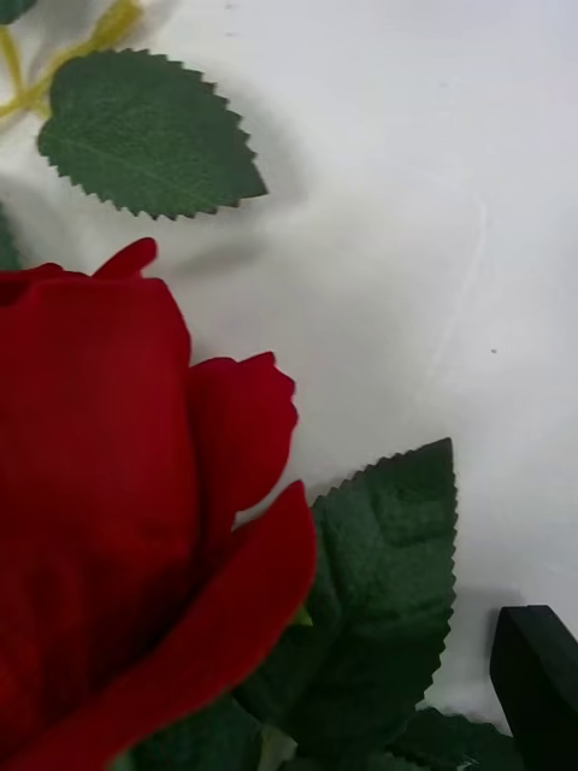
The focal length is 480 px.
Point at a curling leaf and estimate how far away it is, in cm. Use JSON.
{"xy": [137, 133], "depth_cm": 8.4}
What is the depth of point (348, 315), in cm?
9.3
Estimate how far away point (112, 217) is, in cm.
9.6
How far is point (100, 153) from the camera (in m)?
0.09
